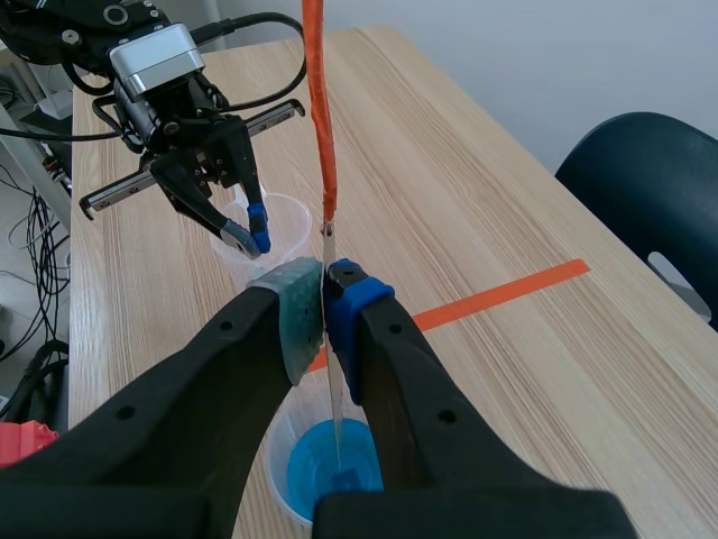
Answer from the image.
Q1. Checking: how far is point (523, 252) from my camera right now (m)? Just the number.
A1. 0.504

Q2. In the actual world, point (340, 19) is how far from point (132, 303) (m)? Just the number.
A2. 0.954

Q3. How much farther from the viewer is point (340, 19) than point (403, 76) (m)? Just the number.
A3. 0.353

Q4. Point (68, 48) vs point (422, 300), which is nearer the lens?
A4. point (68, 48)

